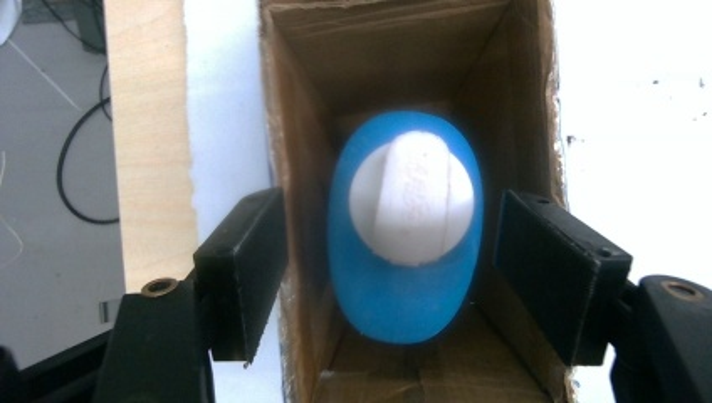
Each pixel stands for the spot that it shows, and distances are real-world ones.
Question: Quick check: how far is the spot at pixel <492, 123> from the spot at pixel <519, 141>? A rough figure will do. Say it as you would aloud.
Answer: Thirty-four millimetres.

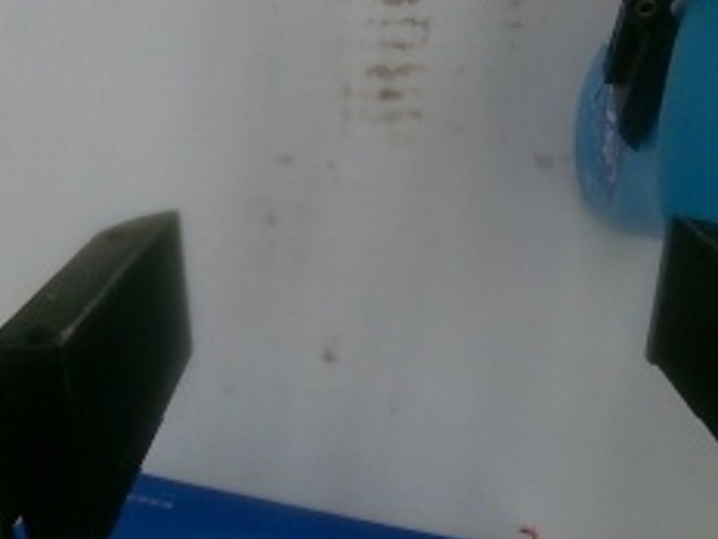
Question: Quick check: how far is the spot at pixel <196, 32> from the spot at pixel <459, 317>? A rough figure will do. Say it as you would aloud.
Answer: One hundred ninety-six millimetres.

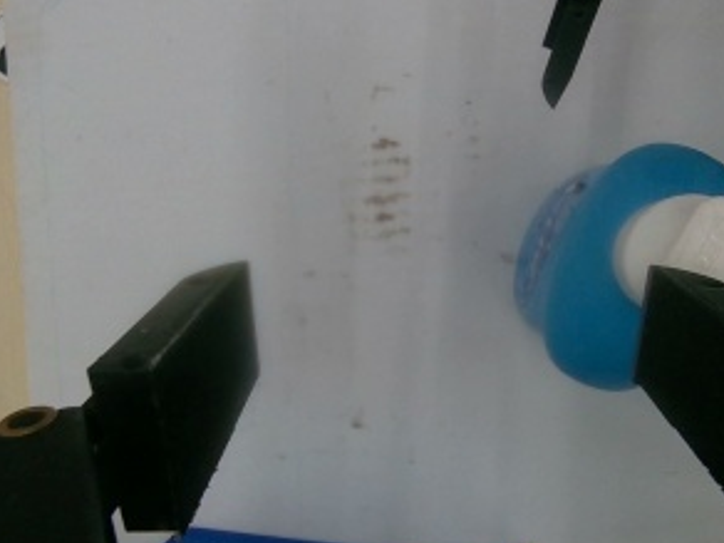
Question: Quick check: how far is the bottle seen at <578, 278> from the spot at pixel <21, 291>? A rough figure will do. Say it as you would aloud.
Answer: Four hundred two millimetres.

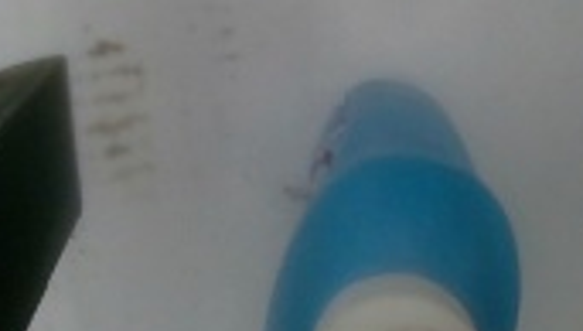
Question: Quick check: how far is the spot at pixel <240, 243> from the spot at pixel <93, 175>? A rough figure will do. Say it as you would aloud.
Answer: Seventy-two millimetres.

